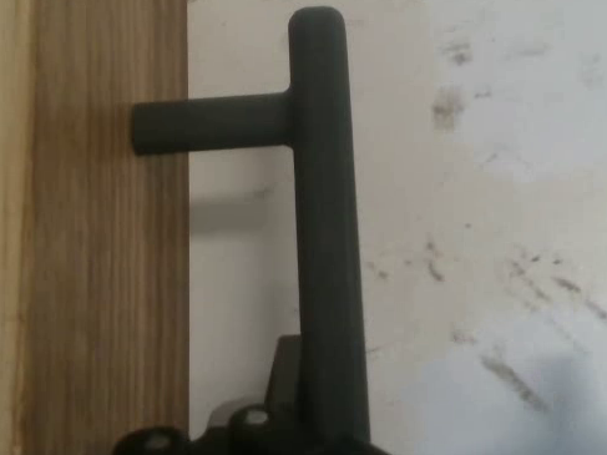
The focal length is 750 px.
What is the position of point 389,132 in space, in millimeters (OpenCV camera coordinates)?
(29, -32, 253)

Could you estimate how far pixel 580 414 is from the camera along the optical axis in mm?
225

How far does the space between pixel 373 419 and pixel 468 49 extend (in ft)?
0.417

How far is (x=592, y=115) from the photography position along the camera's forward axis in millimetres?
244

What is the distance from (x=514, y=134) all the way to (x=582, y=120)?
0.074 ft

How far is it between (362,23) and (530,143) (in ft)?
0.236

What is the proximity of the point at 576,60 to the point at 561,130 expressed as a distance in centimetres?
2.5

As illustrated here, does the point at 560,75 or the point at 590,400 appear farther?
the point at 560,75

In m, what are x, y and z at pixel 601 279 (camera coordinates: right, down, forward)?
(0.093, 0.016, 0.233)

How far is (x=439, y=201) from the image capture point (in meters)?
0.245

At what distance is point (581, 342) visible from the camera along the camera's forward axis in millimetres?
230

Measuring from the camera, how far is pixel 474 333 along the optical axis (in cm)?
23.5

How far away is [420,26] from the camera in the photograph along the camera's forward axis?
0.851ft

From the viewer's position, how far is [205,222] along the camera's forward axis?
0.256 meters

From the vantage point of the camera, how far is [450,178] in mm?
246

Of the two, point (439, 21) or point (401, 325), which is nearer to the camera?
point (401, 325)

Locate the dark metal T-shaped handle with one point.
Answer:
[324, 222]
